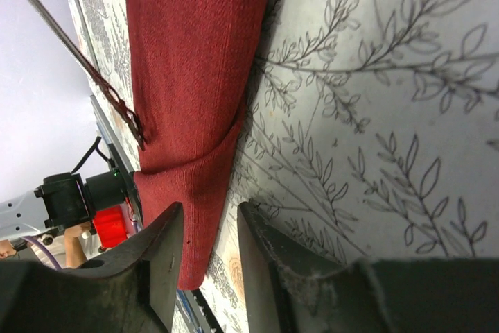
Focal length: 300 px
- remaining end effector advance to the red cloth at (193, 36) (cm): 1.7
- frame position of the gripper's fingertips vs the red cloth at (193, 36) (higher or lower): lower
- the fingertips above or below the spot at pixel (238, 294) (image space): above
